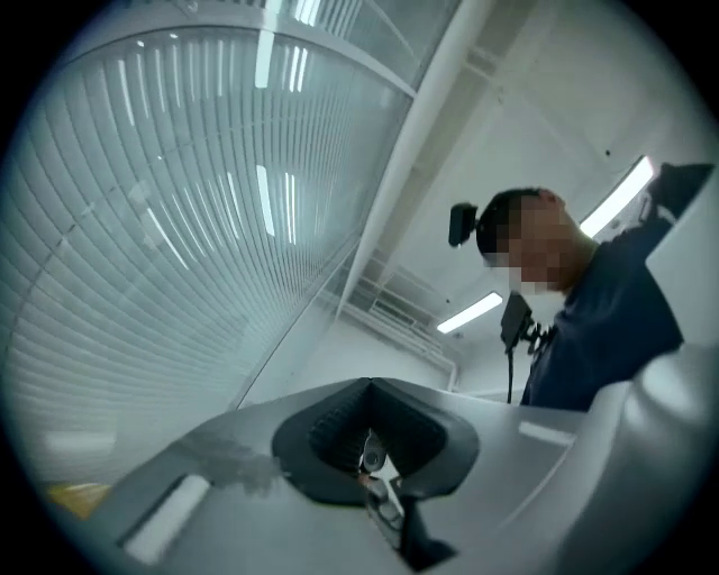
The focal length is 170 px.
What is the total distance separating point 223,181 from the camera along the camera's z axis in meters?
0.22

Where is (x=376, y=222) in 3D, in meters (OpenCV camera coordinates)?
(0.152, -0.743, 1.821)

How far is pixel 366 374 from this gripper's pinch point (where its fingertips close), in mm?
3547

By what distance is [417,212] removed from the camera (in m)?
2.25

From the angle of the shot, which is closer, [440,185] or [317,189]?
[317,189]

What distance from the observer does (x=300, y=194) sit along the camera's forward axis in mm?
450

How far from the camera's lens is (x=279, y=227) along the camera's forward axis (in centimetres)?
44.4

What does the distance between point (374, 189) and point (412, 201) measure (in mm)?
1399

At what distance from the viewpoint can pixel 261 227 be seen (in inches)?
14.81

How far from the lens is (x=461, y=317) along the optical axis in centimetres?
244.7

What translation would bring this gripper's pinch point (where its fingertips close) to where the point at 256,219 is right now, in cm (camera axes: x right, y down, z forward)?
(-26.2, -21.9, 23.9)

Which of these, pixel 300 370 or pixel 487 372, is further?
pixel 487 372

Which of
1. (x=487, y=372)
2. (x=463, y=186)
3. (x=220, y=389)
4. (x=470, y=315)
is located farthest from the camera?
(x=487, y=372)

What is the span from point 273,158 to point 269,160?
0.01 metres

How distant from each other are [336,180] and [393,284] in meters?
2.96

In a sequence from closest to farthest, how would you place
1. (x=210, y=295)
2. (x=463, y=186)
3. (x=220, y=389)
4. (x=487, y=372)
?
(x=210, y=295)
(x=220, y=389)
(x=463, y=186)
(x=487, y=372)

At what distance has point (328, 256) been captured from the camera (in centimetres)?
100.1

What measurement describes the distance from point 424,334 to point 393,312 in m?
0.88

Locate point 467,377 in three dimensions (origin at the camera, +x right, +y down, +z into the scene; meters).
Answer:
(2.310, 1.968, 3.155)

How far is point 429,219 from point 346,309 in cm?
230.1

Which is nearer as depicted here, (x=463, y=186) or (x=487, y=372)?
(x=463, y=186)

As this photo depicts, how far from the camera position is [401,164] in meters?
1.26

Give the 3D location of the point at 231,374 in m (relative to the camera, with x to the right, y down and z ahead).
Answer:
(-0.521, 0.340, 0.532)

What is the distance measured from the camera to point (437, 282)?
2.95m

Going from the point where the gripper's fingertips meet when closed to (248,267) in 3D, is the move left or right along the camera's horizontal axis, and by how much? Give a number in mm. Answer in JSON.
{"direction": "left", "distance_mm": 317}

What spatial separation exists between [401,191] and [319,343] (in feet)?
9.55

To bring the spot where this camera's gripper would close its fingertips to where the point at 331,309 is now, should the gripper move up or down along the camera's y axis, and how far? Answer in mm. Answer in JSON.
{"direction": "down", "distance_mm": 217}
